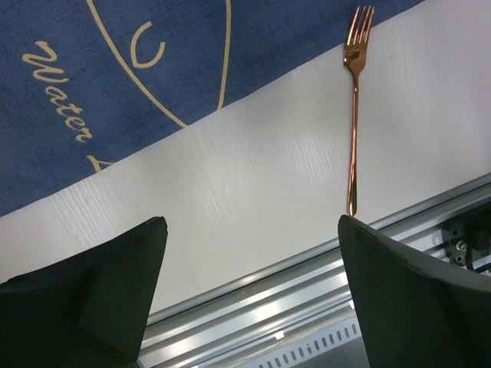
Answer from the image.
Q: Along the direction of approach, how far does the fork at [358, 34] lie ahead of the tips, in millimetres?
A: 214 millimetres.
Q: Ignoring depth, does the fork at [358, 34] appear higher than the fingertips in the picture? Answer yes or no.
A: Yes.
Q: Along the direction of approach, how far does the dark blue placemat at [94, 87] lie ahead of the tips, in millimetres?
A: 153 millimetres.
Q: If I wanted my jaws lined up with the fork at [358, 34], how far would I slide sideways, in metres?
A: 0.102 metres right.
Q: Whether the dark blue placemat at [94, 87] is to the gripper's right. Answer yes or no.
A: No.
